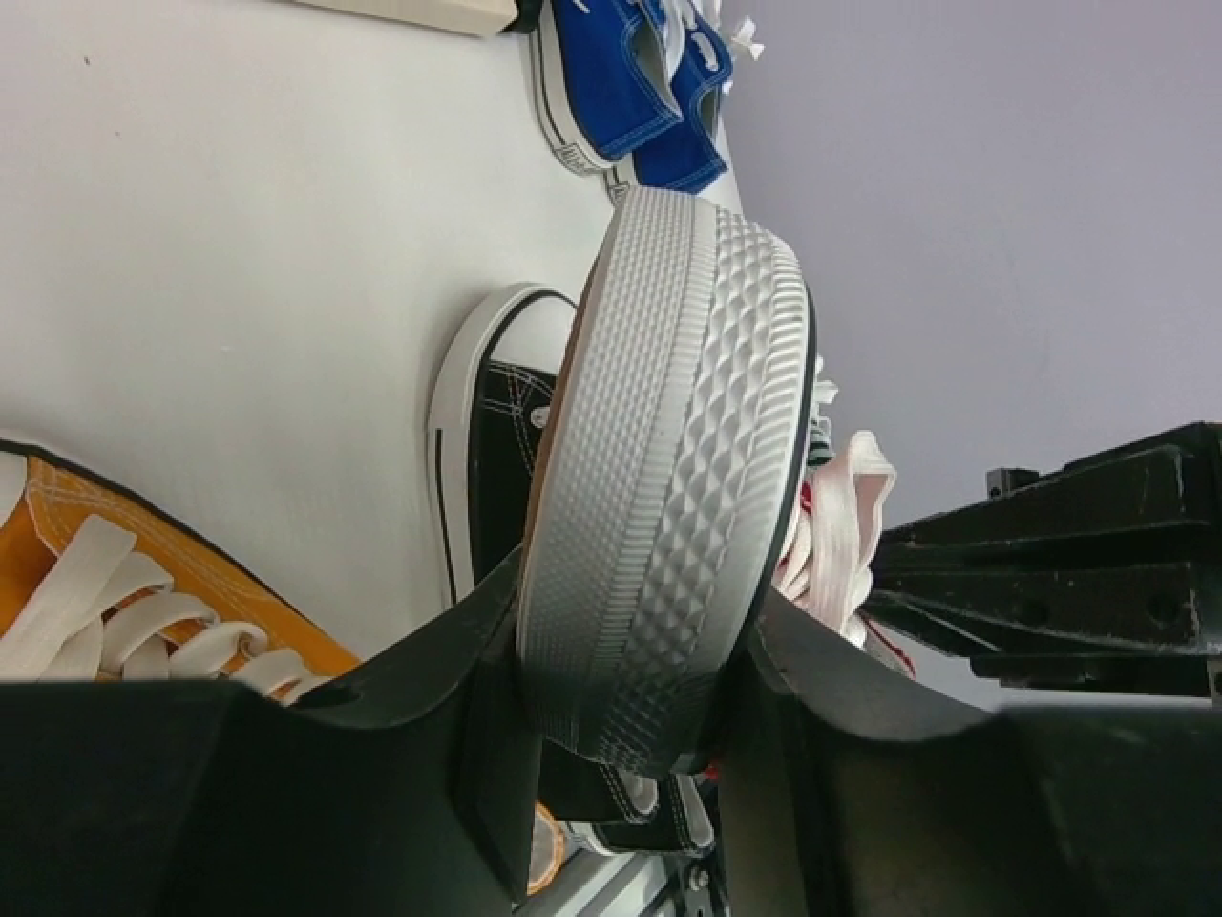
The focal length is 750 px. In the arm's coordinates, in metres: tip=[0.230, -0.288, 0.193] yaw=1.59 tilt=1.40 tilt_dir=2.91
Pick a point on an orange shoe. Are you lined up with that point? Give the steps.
Orange shoe: at (111, 593)
Spot straight below the gripper: (260, 623)
Offset right in the picture ~ -0.045 m
Offset up in the picture ~ 0.000 m
Picture right, in the arm's axes = (cos(yaw), sin(yaw)) = (cos(1.59), sin(1.59)) = (-0.019, 1.000)
Picture up, in the arm's axes = (-sin(yaw), cos(yaw)) = (-1.000, -0.019)
Move = offset right * picture right + offset up * picture up = -0.045 * (-0.019, 1.000) + 0.000 * (-1.000, -0.019) = (0.001, -0.045) m
Target = tip + move = (0.230, -0.288) + (0.001, -0.045) = (0.231, -0.333) m
Length of the move = sqrt(0.001**2 + (-0.045)**2) = 0.045 m
Lined up (within 0.02 m)? 0.045 >= 0.02, so no
